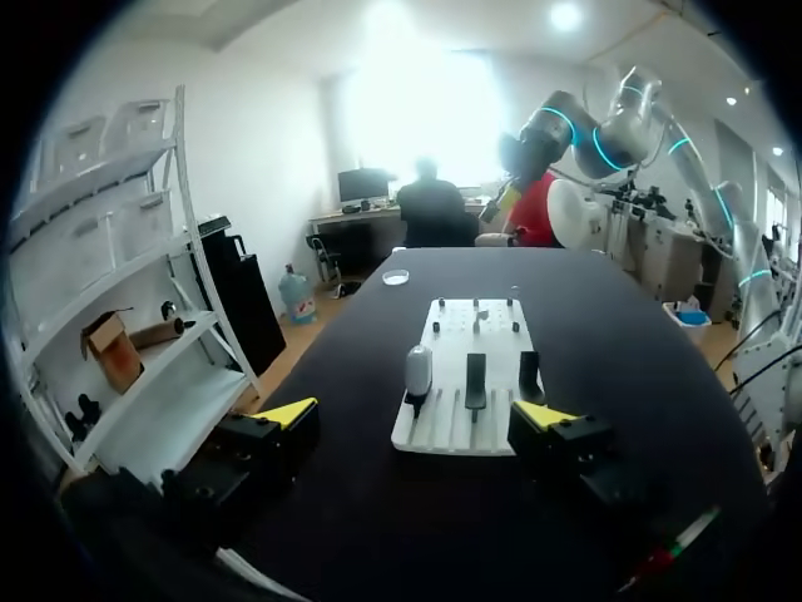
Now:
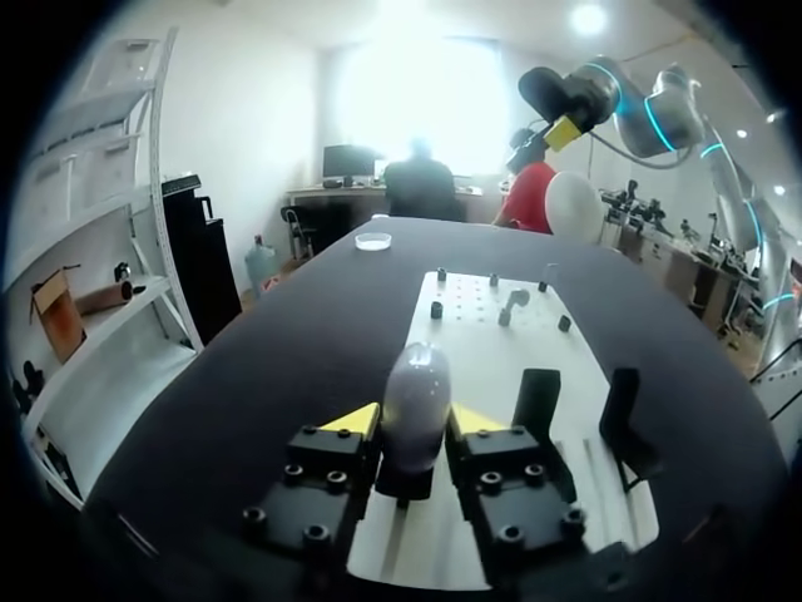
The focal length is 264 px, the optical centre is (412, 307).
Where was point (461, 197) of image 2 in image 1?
[471, 209]
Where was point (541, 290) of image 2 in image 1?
[509, 304]
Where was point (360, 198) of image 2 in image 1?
[378, 219]
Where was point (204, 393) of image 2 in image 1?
[308, 385]
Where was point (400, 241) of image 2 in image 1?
[415, 274]
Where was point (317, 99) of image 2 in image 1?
[324, 128]
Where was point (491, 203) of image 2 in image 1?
[500, 211]
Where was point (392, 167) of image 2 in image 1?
[404, 191]
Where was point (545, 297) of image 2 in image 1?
[510, 309]
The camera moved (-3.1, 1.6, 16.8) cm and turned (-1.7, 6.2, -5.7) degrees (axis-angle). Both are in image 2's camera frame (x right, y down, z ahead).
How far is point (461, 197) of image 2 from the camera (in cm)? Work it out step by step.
Same point in image 1: (471, 209)
Lens distortion: too large to triangulate
Depth ~ 189.8 cm
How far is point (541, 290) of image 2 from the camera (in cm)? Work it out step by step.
Same point in image 1: (509, 304)
Lens distortion: too large to triangulate
Depth ~ 28.2 cm
